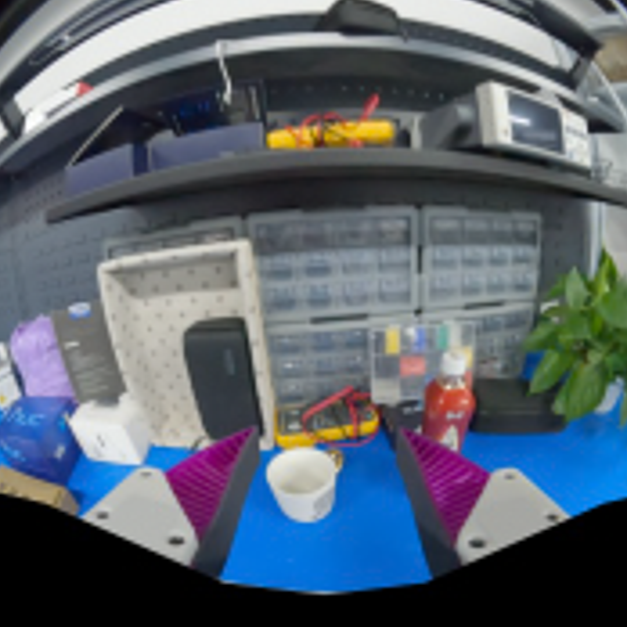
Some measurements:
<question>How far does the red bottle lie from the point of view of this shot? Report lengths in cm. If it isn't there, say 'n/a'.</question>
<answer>31.8</answer>
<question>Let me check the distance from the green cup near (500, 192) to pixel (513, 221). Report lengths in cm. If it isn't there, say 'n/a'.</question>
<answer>n/a</answer>
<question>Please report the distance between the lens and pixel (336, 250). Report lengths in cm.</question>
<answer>50.4</answer>
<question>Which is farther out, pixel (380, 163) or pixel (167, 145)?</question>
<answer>pixel (167, 145)</answer>
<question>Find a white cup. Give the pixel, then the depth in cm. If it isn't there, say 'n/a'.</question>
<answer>(304, 484), 40.9 cm</answer>
